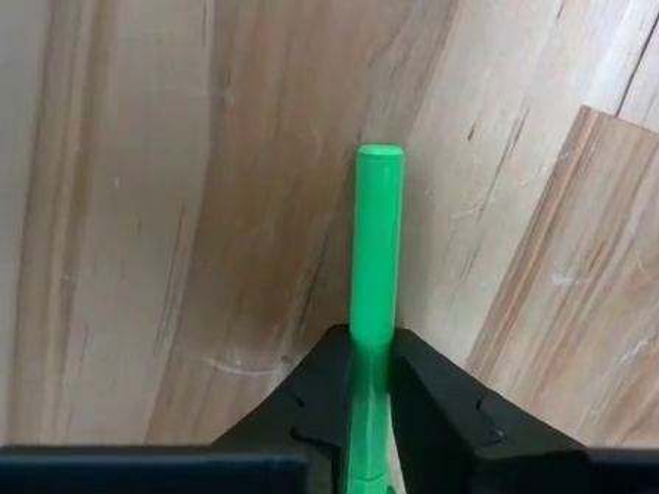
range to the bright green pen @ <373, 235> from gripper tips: 2.9cm
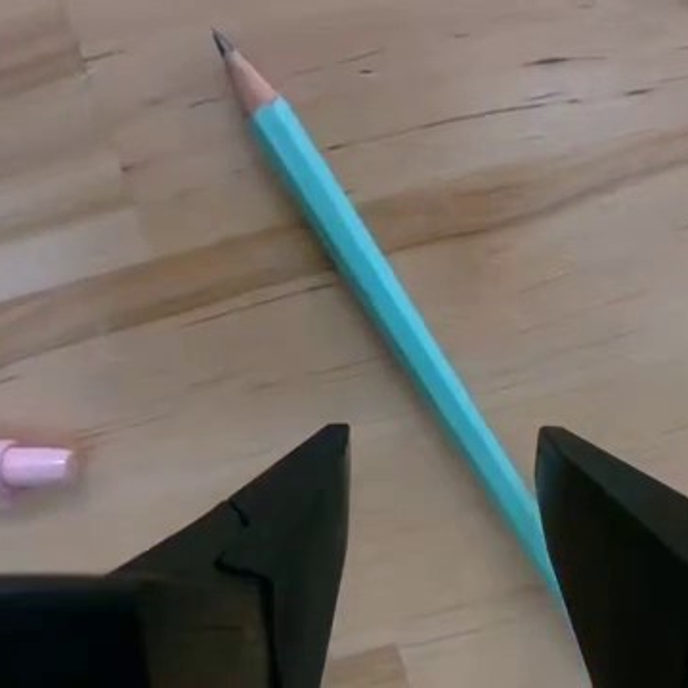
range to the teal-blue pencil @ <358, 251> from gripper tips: 4.0cm
